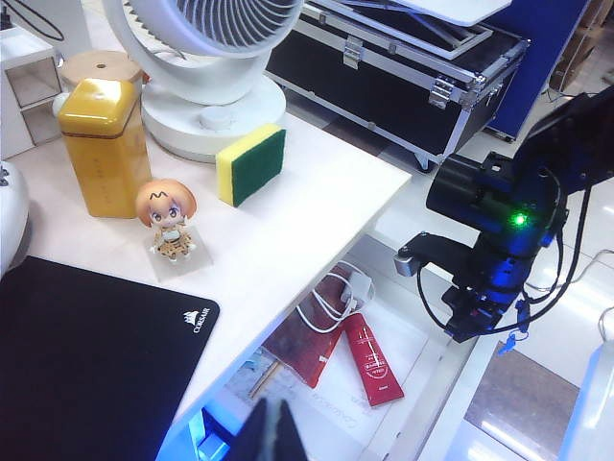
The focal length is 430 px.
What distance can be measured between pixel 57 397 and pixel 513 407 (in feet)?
3.847

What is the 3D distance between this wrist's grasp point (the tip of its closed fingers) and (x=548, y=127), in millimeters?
343

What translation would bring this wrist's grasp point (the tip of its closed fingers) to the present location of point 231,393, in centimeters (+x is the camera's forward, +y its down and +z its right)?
(39.1, 14.1, -8.4)

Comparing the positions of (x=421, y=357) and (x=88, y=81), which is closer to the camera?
(x=88, y=81)

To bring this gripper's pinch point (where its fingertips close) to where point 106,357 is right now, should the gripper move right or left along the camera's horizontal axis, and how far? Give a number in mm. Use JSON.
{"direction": "left", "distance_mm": 178}

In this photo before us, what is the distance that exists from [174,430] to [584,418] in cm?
38.5

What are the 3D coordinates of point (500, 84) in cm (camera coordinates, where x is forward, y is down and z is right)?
(175.0, -58.6, 73.9)

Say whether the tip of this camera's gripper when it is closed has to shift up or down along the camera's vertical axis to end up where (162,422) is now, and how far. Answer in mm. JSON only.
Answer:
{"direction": "down", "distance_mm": 119}

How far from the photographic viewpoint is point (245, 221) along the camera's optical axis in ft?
1.762

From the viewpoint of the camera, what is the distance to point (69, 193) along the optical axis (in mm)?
533

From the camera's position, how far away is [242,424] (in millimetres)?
472

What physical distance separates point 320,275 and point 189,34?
0.298 meters

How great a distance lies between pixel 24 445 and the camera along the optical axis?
335mm

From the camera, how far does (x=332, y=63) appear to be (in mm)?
1828

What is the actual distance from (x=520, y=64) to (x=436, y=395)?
68.50 inches

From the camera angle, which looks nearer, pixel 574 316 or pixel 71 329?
pixel 71 329

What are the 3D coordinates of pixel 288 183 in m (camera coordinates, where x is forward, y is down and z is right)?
(0.596, -0.066, -0.037)

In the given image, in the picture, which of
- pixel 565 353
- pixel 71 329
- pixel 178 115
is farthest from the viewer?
pixel 565 353

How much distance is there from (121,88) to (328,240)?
0.283m

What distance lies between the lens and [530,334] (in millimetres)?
1367

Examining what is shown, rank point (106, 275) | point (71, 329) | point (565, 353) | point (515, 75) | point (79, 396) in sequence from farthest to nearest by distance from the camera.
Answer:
point (515, 75) > point (565, 353) > point (106, 275) > point (71, 329) > point (79, 396)

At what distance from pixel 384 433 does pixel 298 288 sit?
22.0 cm

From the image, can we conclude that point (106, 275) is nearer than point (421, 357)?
Yes

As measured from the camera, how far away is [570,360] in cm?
132.0

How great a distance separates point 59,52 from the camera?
0.703m

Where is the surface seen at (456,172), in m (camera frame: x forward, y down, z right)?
(0.411, -0.056, 0.133)

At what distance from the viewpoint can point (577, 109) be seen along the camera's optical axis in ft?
1.101
